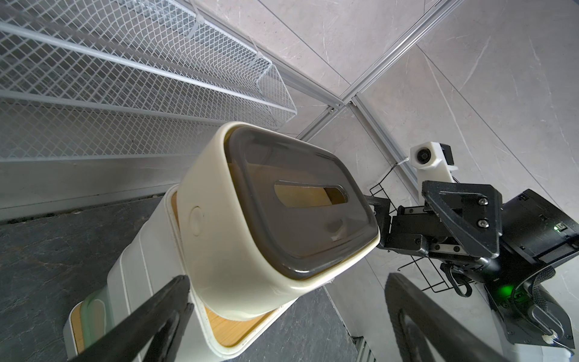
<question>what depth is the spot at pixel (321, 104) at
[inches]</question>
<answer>Close to 27.5 inches.</answer>
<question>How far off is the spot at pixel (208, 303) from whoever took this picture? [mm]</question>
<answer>I'd say 121 millimetres.</answer>
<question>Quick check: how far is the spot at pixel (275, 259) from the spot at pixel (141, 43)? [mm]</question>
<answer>Approximately 267 millimetres.</answer>
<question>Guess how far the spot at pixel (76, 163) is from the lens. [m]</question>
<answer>Close to 0.361 metres.</answer>
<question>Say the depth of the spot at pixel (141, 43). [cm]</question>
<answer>Estimated at 22.5 centimetres.</answer>
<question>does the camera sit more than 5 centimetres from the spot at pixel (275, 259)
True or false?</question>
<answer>true</answer>
